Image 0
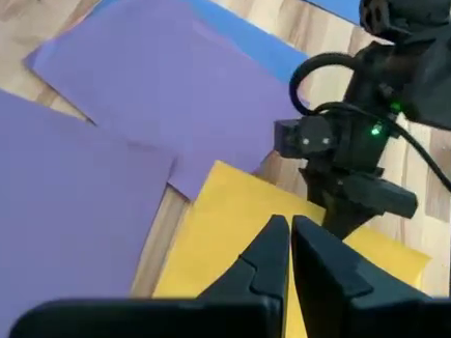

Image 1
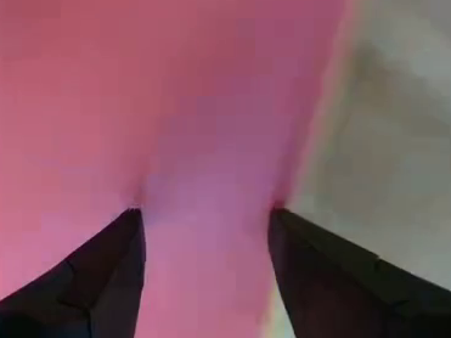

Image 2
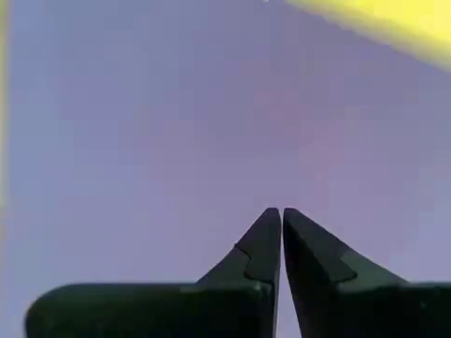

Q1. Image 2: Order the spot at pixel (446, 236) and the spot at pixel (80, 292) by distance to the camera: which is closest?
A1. The spot at pixel (80, 292).

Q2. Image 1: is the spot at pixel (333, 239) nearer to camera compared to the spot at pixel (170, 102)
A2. yes

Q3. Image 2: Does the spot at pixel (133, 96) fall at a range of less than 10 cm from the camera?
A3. no

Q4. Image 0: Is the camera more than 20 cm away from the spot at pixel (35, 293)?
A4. yes

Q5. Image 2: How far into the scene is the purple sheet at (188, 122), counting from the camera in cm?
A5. The purple sheet at (188, 122) sits about 15.9 cm away.

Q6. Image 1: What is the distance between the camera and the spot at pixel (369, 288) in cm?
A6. It's about 6.7 cm away.

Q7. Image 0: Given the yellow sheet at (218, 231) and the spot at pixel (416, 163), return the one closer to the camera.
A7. The yellow sheet at (218, 231) is the nearer one.

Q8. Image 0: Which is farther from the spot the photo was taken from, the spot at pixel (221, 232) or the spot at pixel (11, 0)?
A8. The spot at pixel (11, 0) is further away.

